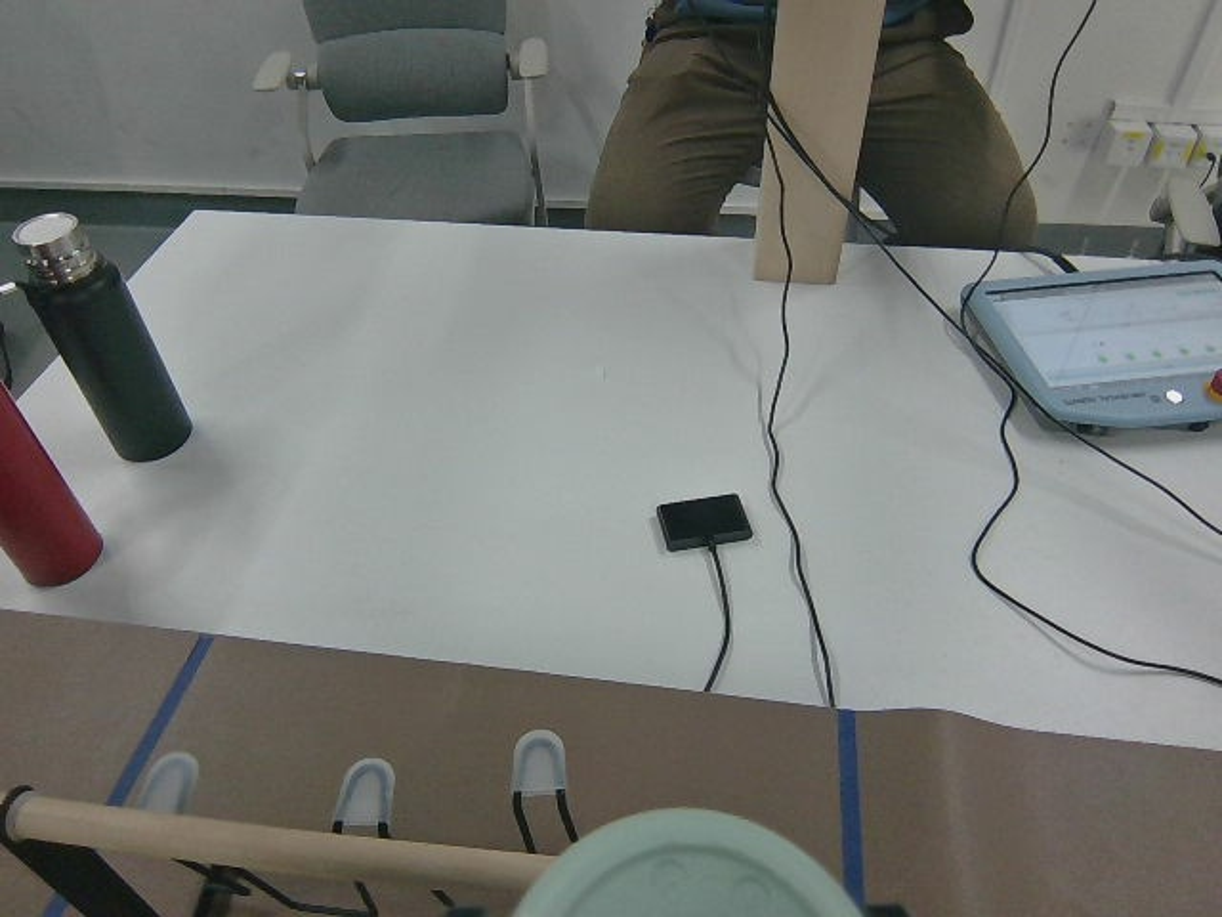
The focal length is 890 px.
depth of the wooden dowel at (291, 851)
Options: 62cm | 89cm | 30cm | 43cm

30cm

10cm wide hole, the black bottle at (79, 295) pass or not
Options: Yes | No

Yes

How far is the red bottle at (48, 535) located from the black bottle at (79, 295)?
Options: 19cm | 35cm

19cm

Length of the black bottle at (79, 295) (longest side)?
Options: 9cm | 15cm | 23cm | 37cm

23cm

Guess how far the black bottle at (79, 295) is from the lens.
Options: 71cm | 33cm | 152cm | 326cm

71cm

